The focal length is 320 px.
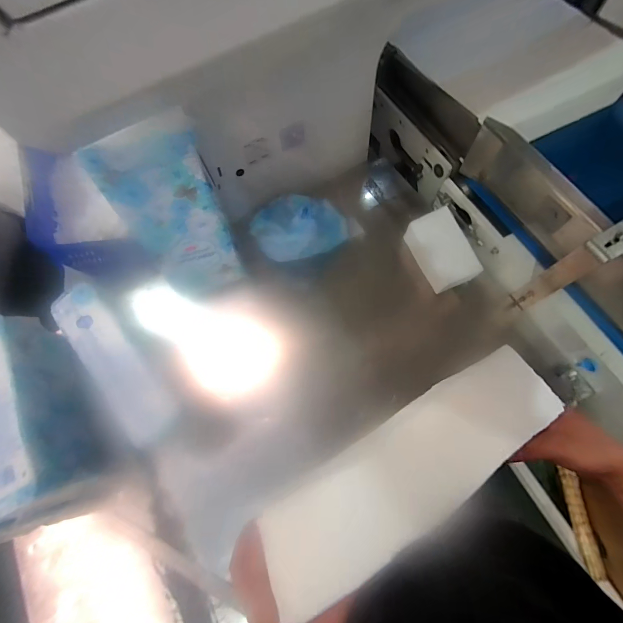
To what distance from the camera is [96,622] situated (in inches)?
21.43

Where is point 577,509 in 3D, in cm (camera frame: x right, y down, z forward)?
(84.7, 63.1, 102.0)

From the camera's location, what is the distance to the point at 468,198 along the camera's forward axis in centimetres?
68.2

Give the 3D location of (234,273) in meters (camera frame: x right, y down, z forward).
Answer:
(-0.163, -0.081, 0.681)

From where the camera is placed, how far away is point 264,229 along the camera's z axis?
2.107 ft

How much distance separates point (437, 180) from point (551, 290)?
0.353 meters

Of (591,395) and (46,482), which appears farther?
(591,395)

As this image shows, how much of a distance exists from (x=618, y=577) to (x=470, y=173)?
1.237 metres

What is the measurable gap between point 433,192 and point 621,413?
57.8 centimetres

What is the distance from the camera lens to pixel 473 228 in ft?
2.264

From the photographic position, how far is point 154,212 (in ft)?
1.781

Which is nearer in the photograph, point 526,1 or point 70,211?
point 526,1

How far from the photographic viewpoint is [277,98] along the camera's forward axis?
0.618 meters

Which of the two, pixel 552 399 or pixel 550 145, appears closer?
pixel 552 399

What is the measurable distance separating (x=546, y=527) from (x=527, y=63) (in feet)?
4.301

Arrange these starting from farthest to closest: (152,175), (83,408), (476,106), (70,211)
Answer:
1. (70,211)
2. (476,106)
3. (83,408)
4. (152,175)

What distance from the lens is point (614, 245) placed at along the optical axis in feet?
1.557

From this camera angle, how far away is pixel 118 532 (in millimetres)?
601

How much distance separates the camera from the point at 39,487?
1.644 feet

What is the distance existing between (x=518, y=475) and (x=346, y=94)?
1.284 m

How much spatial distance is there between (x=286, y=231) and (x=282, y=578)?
21.16 inches

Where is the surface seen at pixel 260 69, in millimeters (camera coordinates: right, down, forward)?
(-90, -425, 563)

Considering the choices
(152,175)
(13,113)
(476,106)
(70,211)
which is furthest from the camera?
(70,211)
